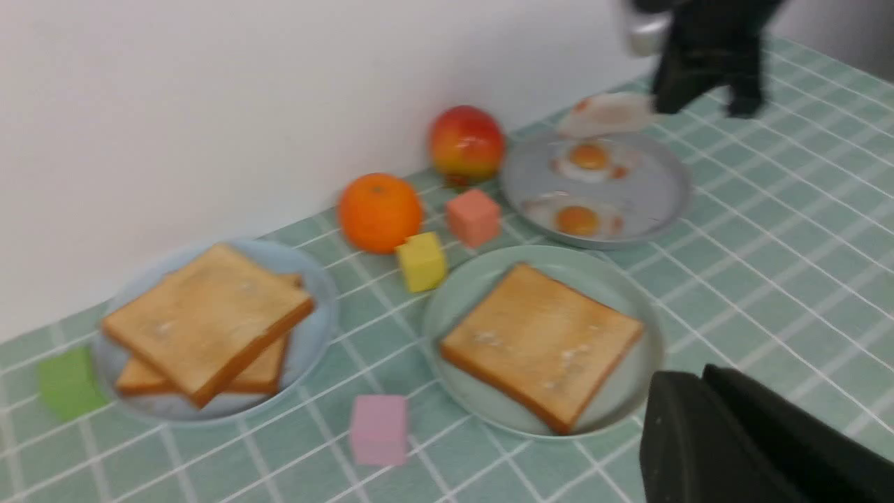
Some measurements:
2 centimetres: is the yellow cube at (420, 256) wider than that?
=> yes
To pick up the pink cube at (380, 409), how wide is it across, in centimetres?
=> Probably around 3.6 centimetres.
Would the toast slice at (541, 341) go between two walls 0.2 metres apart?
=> yes
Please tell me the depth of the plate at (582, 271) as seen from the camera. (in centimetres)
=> 56.7 centimetres.
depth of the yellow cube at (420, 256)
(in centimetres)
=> Maybe 53.0 centimetres.
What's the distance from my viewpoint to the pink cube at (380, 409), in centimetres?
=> About 42.3 centimetres.
